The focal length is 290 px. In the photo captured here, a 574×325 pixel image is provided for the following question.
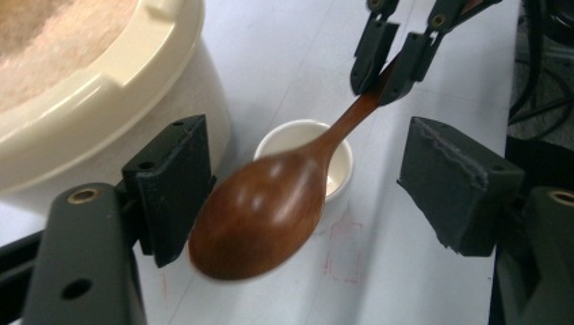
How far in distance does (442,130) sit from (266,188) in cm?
6.2

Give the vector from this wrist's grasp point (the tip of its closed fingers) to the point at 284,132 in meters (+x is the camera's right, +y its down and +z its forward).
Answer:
(-0.006, -0.016, 0.093)

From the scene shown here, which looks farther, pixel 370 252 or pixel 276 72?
pixel 276 72

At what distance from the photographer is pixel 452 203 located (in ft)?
0.275

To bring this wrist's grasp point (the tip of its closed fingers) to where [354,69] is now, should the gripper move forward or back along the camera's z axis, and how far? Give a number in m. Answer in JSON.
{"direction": "forward", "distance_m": 0.061}

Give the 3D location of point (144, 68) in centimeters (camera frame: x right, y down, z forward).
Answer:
(-6.4, -4.3, 13.2)

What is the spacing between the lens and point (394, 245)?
21.9 centimetres

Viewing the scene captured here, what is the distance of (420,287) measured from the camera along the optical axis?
0.203 m

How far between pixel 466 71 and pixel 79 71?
0.314m

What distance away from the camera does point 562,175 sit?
32.3 centimetres

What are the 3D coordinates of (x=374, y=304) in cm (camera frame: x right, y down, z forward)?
(6.0, 9.8, 20.3)

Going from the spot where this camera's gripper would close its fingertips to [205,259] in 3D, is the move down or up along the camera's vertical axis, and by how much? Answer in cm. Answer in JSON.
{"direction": "down", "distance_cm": 3.8}

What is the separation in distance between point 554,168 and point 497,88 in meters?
0.142

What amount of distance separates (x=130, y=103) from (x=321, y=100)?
7.61 inches

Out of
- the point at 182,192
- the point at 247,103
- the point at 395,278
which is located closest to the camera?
the point at 182,192

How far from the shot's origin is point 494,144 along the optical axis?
24.5 centimetres

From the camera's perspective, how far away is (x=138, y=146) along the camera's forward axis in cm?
16.4

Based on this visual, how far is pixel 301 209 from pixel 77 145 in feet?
0.336

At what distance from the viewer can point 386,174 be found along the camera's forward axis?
246 mm

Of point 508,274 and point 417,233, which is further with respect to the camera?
point 417,233

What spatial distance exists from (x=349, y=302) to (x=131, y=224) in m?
0.174

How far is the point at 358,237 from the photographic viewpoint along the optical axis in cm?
22.5

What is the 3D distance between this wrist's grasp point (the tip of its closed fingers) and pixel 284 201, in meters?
0.019

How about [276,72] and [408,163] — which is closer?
[408,163]

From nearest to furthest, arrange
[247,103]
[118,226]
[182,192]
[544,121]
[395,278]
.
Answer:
[118,226]
[182,192]
[395,278]
[247,103]
[544,121]

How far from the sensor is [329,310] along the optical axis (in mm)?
204

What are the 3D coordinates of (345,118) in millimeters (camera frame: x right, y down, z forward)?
(31, -23, 154)
